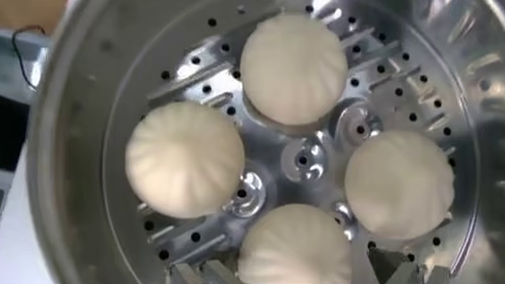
Measured side to side, is the cream-white baozi located at (x=185, y=148) larger than 2 inches? Reply YES or NO.
Answer: YES
